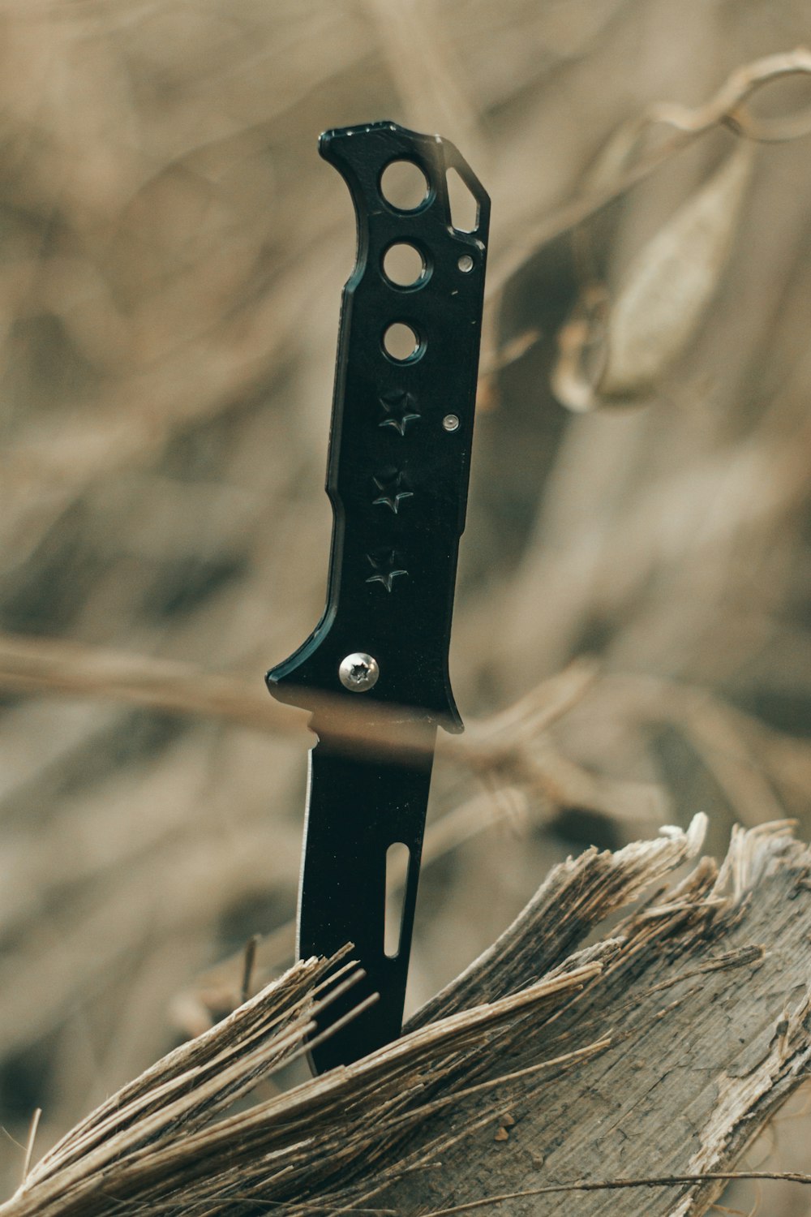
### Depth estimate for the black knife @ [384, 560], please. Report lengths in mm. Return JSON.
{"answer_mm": 270}

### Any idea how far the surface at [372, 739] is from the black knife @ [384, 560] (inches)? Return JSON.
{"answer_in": 1.4}

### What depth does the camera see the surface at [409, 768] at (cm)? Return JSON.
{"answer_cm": 27.4}

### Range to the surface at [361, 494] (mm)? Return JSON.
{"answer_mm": 268}

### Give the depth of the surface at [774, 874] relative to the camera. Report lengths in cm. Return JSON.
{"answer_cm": 29.3}

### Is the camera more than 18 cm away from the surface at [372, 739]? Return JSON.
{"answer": true}

